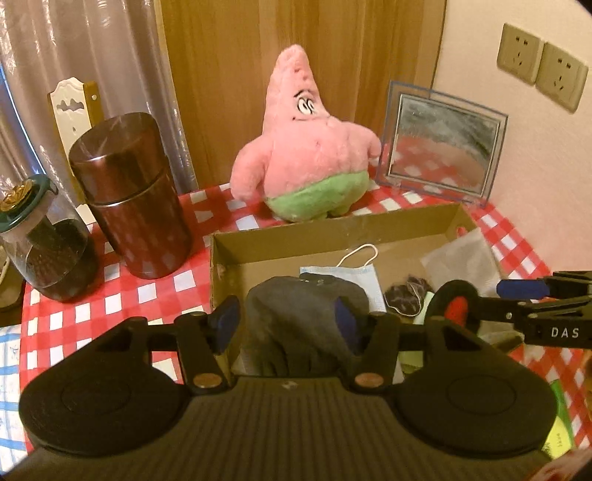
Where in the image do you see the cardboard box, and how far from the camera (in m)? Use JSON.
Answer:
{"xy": [333, 226], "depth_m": 0.328}

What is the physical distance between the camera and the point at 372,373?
0.203ft

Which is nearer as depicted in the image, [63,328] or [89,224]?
[63,328]

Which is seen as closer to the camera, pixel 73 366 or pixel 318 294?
pixel 73 366

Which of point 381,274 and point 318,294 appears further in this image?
point 381,274

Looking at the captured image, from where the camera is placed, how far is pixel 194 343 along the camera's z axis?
7.7cm

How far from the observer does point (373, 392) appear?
0.06 metres

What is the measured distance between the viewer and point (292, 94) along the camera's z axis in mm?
338

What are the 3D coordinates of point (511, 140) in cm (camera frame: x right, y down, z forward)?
(39.8, -16.7, 34.9)

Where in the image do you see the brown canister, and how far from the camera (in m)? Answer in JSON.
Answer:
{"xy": [133, 192], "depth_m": 0.250}

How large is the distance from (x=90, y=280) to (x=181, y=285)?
14.6 cm

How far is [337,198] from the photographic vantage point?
0.35 m

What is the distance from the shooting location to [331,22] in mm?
324

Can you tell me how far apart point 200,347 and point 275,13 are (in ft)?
1.32

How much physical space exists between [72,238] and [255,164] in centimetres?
27.4

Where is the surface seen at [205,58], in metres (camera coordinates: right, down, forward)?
(-0.112, -0.240, 0.308)

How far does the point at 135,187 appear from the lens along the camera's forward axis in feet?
0.82

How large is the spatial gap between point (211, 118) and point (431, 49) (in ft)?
1.49

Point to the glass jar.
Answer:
[48, 252]

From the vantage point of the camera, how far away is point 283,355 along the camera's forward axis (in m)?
0.20

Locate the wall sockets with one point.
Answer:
[540,67]

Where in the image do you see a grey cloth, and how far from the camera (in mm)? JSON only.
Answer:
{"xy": [296, 307], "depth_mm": 233}
